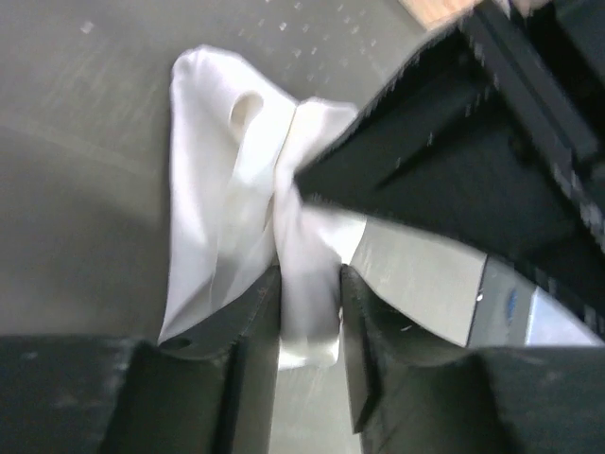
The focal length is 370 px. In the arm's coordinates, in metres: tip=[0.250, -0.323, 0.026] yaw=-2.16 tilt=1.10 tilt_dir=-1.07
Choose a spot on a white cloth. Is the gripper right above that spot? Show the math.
White cloth: at (226, 179)
Where the gripper would land: (309, 275)
Gap right in the image ≈ -0.034 m
Gap up in the image ≈ 0.036 m
Image right, in the arm's axes = (cos(yaw), sin(yaw)) = (cos(-2.16), sin(-2.16)) = (-0.556, -0.831)
Image up, in the arm's axes = (-sin(yaw), cos(yaw)) = (0.831, -0.556)
Move = gap right * image right + gap up * image up = -0.034 * (-0.556, -0.831) + 0.036 * (0.831, -0.556) = (0.049, 0.008) m
Goal = tip + move = (0.250, -0.323) + (0.049, 0.008) = (0.299, -0.315) m
Distance to move = sqrt(0.049^2 + 0.008^2) = 0.050 m
Lined up (within 0.02 m)? 0.050 >= 0.02, so no
